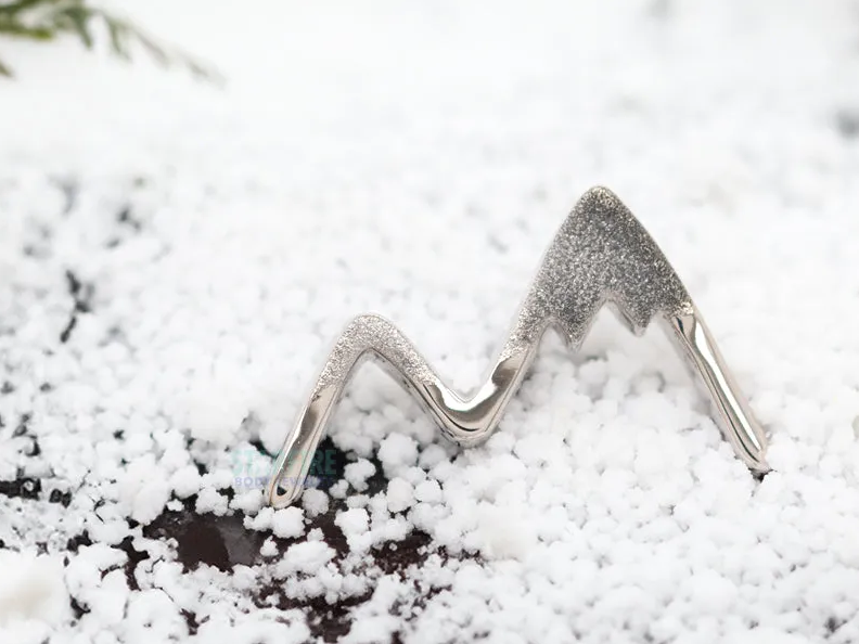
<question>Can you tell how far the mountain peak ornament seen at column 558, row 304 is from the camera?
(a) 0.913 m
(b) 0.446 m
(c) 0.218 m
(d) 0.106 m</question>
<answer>d</answer>
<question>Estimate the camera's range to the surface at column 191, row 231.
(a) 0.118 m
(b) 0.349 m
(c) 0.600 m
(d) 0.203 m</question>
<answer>a</answer>
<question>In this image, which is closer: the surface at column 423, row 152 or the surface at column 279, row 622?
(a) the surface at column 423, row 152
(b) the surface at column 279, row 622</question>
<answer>b</answer>
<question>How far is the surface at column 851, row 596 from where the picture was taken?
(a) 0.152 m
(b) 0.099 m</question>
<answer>b</answer>
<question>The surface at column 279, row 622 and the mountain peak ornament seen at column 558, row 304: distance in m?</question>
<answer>0.027 m</answer>
